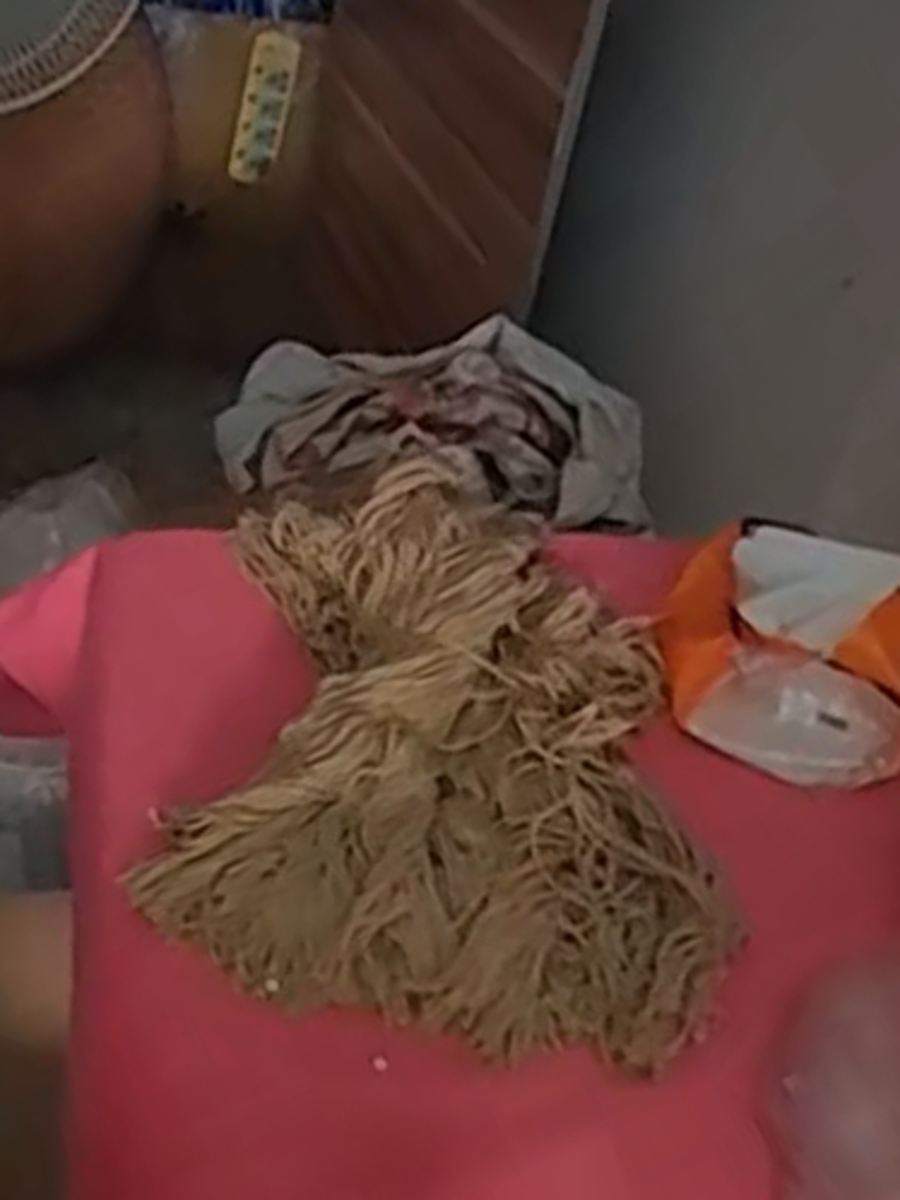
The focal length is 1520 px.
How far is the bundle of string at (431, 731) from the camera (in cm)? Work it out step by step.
Endpoints: (164, 818), (715, 994)
True size: about 26.6 cm
Apparent size = sqrt((715 - 164)^2 + (994 - 818)^2) = 578 px
Distance = focal length * true size / apparent size = 1520 * 26.6 / 578 = 70.0 cm
